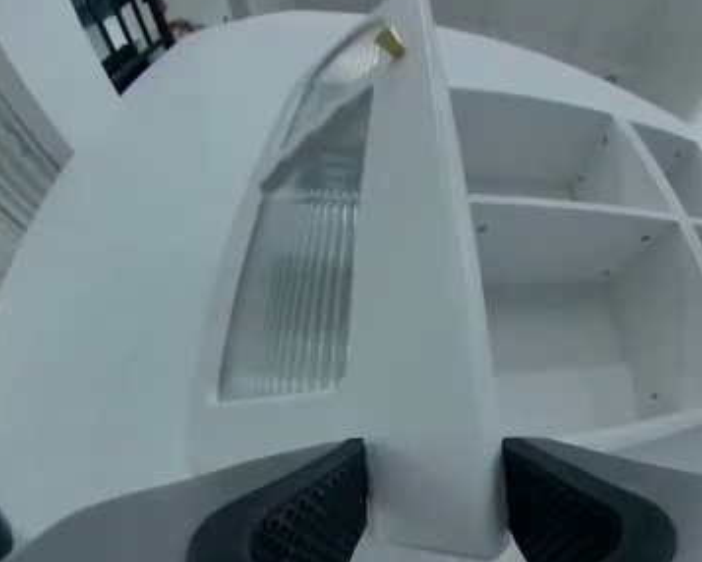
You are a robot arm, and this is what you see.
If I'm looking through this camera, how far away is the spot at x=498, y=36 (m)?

2.876m

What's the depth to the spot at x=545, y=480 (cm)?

5.5cm

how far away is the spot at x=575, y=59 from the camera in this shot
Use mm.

2780mm

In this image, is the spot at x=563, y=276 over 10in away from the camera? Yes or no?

yes

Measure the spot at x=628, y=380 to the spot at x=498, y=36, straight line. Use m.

4.355m

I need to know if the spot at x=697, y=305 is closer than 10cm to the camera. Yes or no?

no

